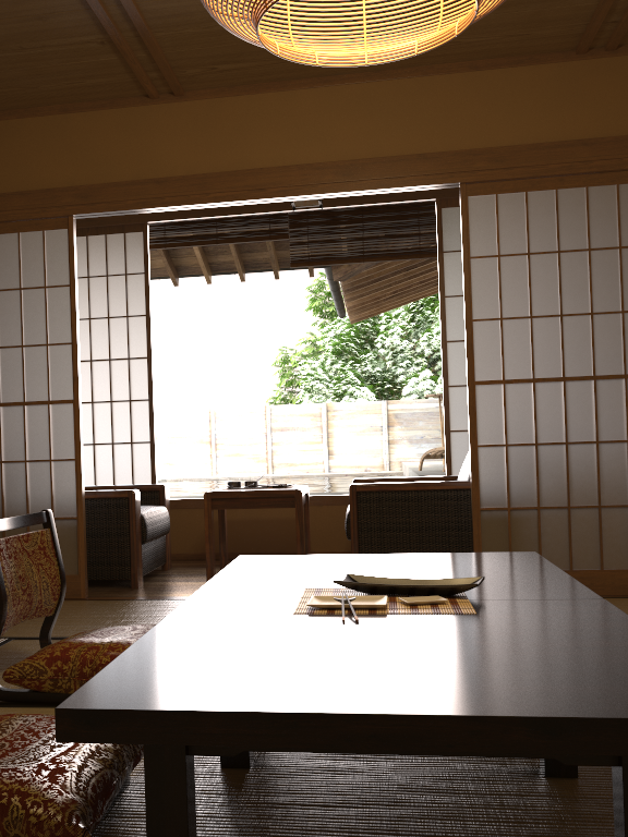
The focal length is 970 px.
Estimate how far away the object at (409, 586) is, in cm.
240.2
